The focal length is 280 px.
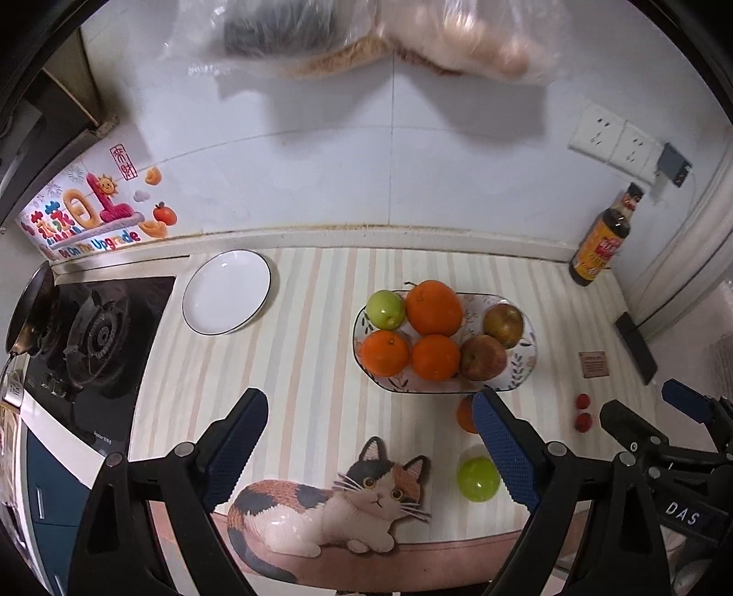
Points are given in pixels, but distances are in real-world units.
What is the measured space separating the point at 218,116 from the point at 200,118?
0.03m

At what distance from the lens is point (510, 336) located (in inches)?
13.70

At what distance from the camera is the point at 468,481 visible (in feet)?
0.88

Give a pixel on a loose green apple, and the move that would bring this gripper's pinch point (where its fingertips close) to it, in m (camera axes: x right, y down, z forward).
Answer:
[478,479], offset (0.126, 0.159, 0.134)

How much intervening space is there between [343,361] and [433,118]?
353 millimetres

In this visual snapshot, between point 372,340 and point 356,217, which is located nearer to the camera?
point 372,340

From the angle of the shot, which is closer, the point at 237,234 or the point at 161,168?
the point at 161,168

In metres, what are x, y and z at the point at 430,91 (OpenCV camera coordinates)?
(0.075, -0.264, 0.256)

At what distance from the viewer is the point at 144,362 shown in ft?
1.27

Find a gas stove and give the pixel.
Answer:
(87, 339)

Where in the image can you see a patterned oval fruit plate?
(527, 362)

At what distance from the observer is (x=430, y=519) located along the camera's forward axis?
28.0cm

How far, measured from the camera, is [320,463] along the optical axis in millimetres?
323

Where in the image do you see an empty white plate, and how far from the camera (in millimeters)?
[227, 291], 450 millimeters

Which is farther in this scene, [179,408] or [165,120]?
[179,408]

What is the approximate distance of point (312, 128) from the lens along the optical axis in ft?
1.02

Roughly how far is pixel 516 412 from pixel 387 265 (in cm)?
31.6

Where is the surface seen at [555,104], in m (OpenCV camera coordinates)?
(0.244, -0.270, 0.229)

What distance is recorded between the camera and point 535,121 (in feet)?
0.86

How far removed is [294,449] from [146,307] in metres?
0.42

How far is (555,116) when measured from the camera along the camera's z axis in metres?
0.24
